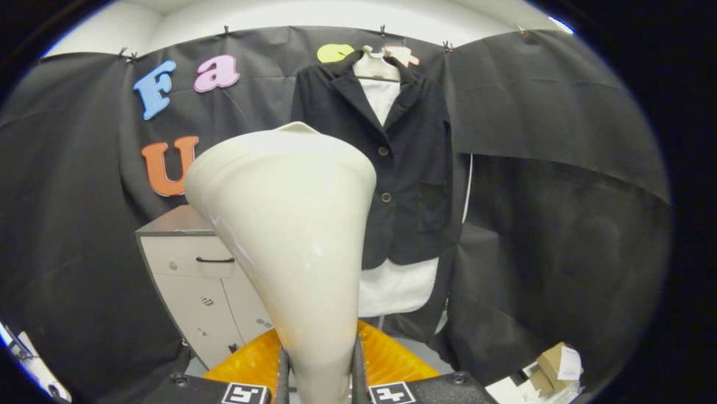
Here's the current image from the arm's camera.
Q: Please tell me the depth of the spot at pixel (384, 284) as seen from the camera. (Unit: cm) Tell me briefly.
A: 58.2 centimetres, roughly.
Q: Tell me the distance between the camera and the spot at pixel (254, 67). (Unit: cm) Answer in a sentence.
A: I'd say 80.5 centimetres.
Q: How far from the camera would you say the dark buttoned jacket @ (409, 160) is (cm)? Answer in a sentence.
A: Its depth is about 58.4 centimetres.
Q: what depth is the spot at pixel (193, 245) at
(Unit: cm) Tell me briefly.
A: Approximately 49.5 centimetres.
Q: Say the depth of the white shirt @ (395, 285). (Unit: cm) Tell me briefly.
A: 59.0 centimetres, roughly.
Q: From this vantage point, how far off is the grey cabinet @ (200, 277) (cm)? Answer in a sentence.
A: The depth is 51.8 centimetres.
